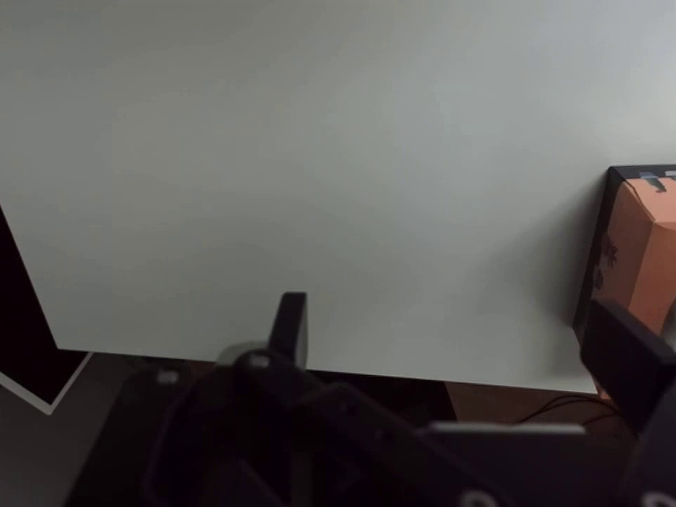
> What depth does the camera see the white bench @ [285, 155] at? Answer in a sentence.
Measured from the camera, the white bench @ [285, 155] is 23.2 in away.
> What depth does the camera see the point at [493, 228] at? Answer in a sentence.
Measured from the camera, the point at [493, 228] is 24.2 in away.
> What depth does the camera see the point at [287, 197] at? Answer in a sentence.
Measured from the camera, the point at [287, 197] is 24.4 in away.
